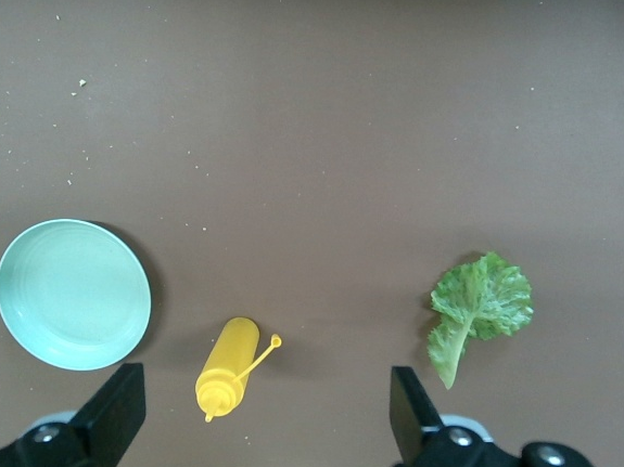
Suppose each object is pasted where the other one was. Is the yellow squeeze bottle near 220,386 now to the left or right of the lettuce near 481,297?

Right

Is there more horizontal room between the lettuce near 481,297 and the right edge of the photo than between it and the left edge?

No

